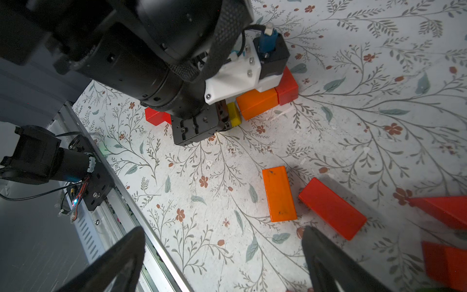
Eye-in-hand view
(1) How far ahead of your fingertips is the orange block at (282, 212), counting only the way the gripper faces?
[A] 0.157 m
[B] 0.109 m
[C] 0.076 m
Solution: C
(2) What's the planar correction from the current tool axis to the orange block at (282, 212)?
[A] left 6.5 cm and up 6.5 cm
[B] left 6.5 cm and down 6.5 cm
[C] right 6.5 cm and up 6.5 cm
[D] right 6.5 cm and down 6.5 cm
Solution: D
